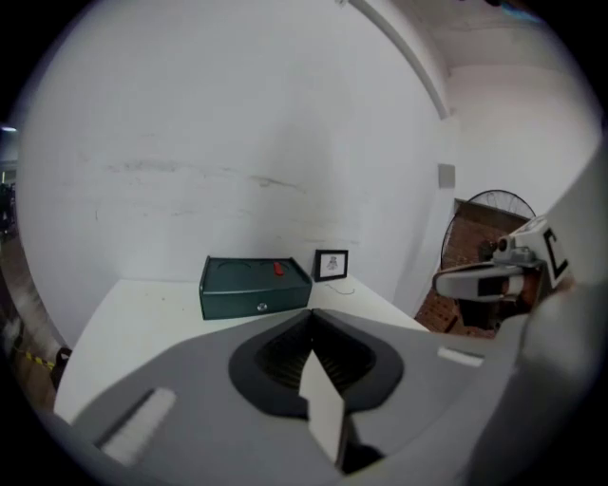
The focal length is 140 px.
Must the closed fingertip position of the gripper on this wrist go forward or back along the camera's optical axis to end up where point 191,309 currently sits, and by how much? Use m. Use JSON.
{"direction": "forward", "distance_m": 0.131}

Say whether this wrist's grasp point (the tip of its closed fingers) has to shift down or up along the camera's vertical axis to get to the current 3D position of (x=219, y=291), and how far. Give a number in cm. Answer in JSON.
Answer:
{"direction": "down", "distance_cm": 4.1}

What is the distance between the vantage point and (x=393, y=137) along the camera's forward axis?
0.501m

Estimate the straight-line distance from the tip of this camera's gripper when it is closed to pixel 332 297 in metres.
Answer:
0.340

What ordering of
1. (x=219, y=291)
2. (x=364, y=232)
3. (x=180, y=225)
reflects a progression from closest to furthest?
(x=219, y=291) < (x=180, y=225) < (x=364, y=232)

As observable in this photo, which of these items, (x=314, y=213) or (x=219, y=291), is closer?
(x=219, y=291)

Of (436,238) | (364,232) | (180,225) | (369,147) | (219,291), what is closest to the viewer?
(219,291)

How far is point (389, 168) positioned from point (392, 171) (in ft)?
0.124

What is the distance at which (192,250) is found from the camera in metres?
0.298

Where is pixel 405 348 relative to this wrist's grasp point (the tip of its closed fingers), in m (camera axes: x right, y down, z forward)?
(0.033, -0.009, -0.066)

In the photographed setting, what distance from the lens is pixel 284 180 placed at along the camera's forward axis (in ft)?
1.174

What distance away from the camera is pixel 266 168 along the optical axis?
0.325m

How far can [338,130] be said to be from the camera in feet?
1.232

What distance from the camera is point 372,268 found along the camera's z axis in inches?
28.35

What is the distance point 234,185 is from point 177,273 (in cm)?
26.9

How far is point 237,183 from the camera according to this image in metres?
0.305

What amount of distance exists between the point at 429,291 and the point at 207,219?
71.58 inches

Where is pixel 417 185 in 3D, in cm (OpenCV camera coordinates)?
(70.2, -35.4, 73.1)

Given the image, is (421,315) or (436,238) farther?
(421,315)

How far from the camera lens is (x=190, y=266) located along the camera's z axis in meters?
0.304

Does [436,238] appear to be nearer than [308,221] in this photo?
No

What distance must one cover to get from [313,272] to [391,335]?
449 millimetres

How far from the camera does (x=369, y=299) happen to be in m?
0.438

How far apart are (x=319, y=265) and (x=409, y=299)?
4.206ft

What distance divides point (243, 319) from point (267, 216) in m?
0.253

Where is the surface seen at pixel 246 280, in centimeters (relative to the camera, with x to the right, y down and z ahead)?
(-12.9, 8.5, 29.6)

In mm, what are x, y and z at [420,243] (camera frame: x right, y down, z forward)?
(990, 15, 1043)
